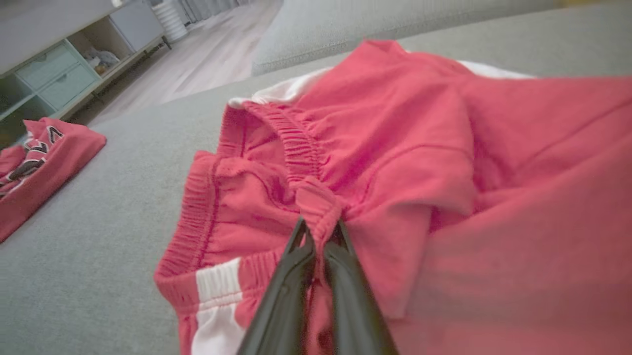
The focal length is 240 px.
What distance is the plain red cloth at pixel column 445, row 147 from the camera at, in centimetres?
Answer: Approximately 8.8 cm.
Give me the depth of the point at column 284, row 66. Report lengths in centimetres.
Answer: I'd say 46.2 cm.
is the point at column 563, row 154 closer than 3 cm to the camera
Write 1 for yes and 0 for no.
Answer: 0
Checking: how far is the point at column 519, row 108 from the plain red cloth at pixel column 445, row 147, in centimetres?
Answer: I get 4.0 cm.
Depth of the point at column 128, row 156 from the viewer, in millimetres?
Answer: It's about 260 mm away.
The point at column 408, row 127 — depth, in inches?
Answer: Somewhere near 4.3 in.
